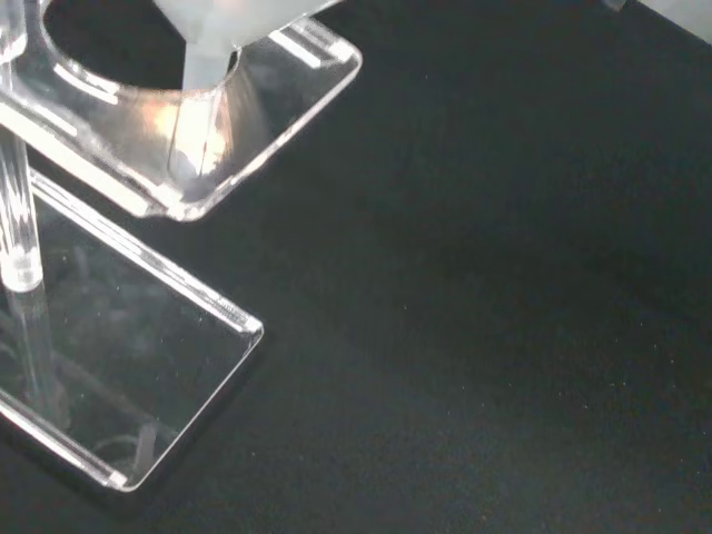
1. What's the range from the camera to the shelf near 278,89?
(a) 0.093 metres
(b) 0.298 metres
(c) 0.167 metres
(c)
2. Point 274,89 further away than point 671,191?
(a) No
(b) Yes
(a)
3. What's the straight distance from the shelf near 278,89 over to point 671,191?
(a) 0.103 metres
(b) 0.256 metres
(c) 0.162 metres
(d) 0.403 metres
(d)
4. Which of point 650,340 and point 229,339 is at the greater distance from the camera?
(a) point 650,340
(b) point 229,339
(a)
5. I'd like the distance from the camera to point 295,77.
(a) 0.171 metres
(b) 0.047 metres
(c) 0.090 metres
(a)
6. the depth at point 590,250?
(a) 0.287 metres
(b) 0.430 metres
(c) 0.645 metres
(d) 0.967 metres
(b)
